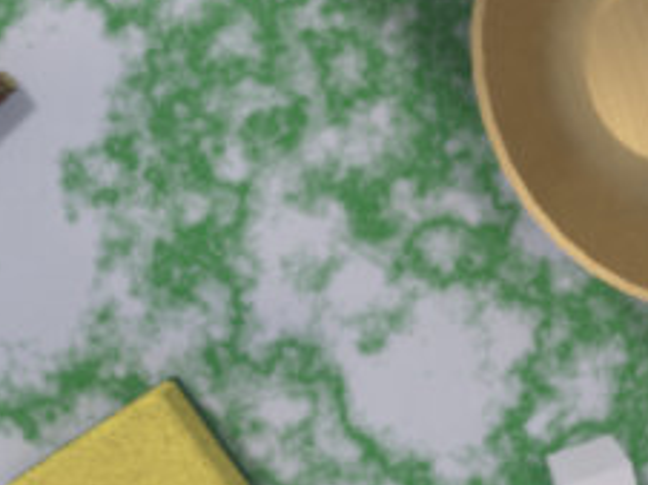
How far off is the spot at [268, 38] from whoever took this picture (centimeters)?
24.4
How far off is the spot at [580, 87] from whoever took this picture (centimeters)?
23.1
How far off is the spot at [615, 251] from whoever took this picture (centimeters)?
21.1
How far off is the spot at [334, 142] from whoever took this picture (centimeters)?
24.7
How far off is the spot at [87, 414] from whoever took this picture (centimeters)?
27.0
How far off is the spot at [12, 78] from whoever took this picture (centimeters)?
25.3
